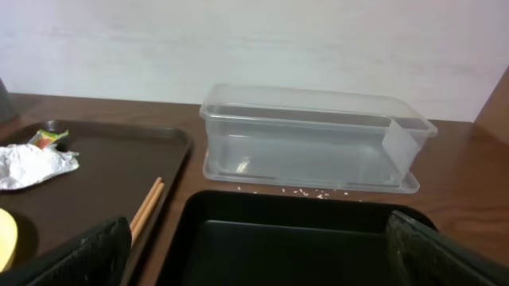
Query: What's the remaining forward stroke to the black tray @ column 255, row 239? Answer in meters.
Result: Roughly 0.149 metres.
Query: Which horizontal and vertical shift centers the end effector on the black tray @ column 255, row 239? Answer in meters.
Result: Right: 0.003 metres, then down: 0.151 metres.
